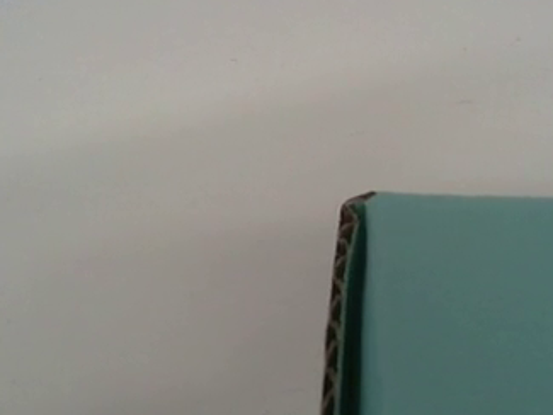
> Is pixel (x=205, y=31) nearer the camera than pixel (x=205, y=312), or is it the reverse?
pixel (x=205, y=312)
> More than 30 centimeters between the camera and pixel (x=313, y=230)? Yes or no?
No.
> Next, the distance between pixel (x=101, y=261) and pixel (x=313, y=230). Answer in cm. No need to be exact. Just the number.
6
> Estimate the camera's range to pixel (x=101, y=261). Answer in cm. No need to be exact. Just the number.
18
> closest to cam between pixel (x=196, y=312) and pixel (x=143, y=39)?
pixel (x=196, y=312)
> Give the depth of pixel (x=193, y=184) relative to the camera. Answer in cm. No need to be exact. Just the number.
20
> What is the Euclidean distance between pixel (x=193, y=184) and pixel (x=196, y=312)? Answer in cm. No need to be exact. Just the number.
4
